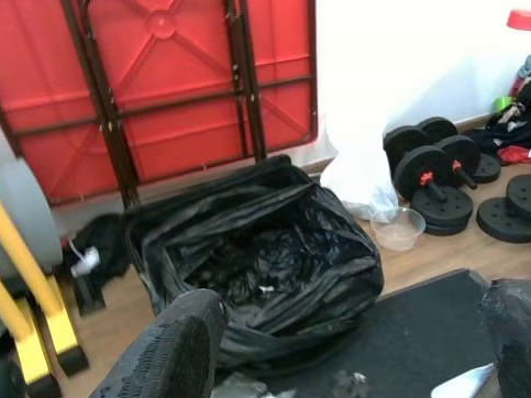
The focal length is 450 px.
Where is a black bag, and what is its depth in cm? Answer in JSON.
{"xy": [262, 236], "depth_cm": 116.7}
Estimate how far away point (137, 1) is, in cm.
104.7
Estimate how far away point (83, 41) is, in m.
0.999
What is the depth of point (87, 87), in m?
1.053
